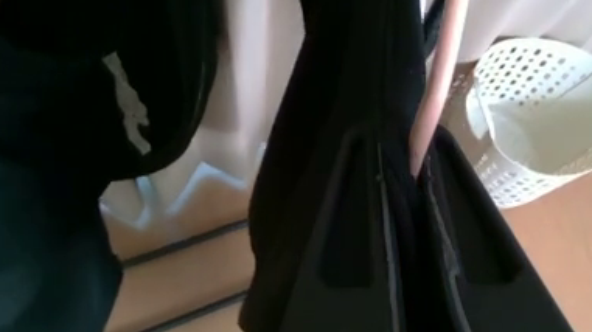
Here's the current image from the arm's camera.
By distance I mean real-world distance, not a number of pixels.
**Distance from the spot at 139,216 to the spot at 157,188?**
~0.11 m.

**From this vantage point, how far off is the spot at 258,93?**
~0.92 m.

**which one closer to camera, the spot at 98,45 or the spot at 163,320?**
The spot at 98,45.

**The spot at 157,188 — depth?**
~1.20 m.

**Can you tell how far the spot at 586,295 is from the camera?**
~1.29 m.

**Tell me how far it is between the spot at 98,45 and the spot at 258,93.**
~0.59 m.

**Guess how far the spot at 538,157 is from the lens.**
~1.45 m.

